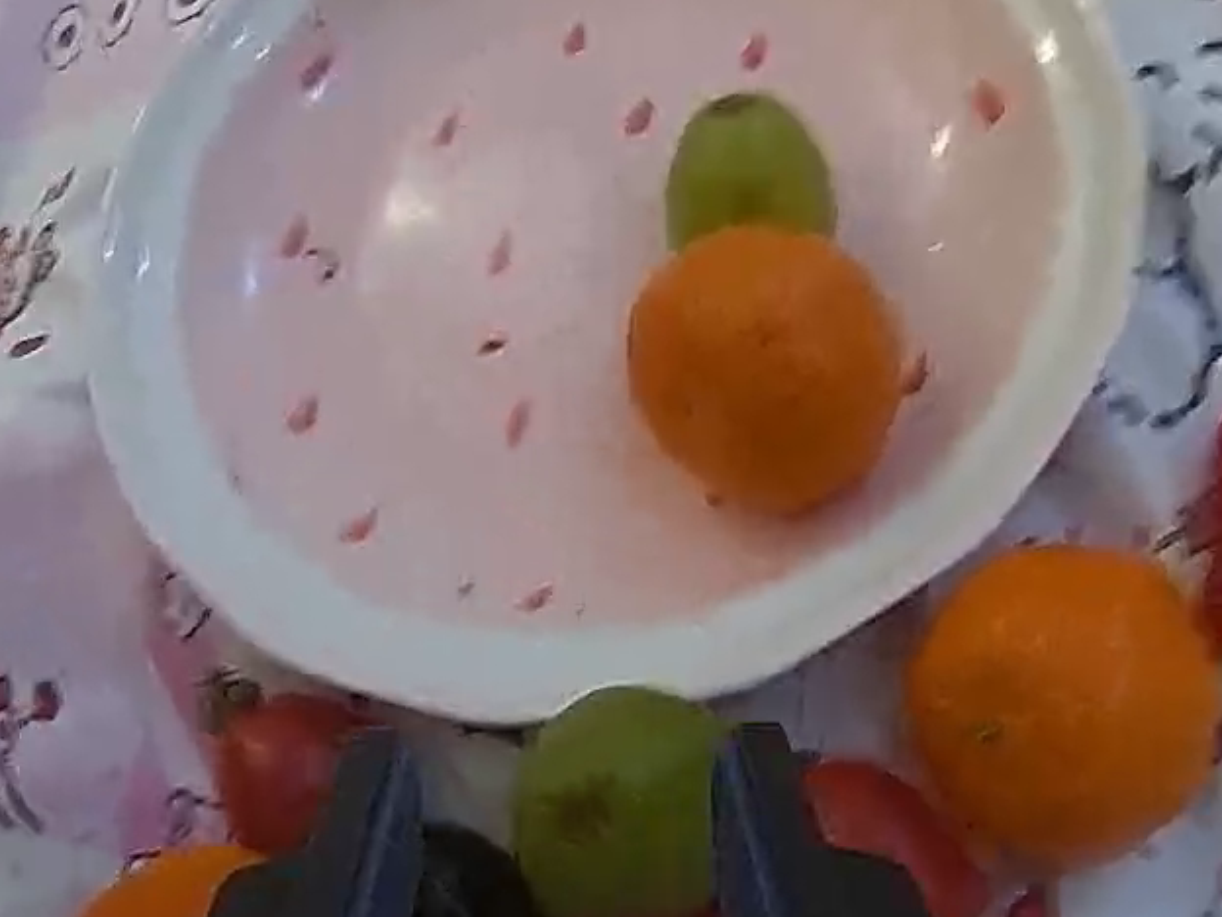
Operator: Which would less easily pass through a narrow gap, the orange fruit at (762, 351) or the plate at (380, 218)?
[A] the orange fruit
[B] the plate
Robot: B
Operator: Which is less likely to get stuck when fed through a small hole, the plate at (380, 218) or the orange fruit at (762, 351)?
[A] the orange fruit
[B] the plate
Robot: A
